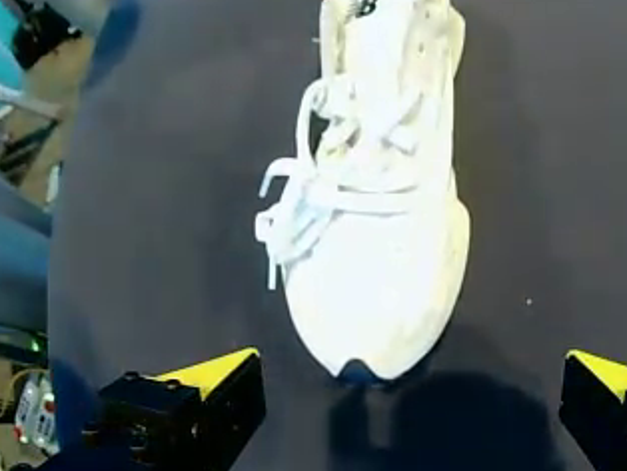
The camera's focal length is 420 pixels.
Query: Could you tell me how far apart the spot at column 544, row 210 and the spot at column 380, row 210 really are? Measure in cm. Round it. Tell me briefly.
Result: Around 12 centimeters, point to point.
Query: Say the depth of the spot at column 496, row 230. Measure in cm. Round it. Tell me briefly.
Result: Somewhere near 24 centimeters.
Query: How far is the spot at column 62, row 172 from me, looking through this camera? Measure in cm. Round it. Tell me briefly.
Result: Close to 39 centimeters.
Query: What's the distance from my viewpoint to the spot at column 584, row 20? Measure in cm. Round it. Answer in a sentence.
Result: It's roughly 27 centimeters from the lens.
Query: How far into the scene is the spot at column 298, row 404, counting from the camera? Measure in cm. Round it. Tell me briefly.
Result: Close to 25 centimeters.
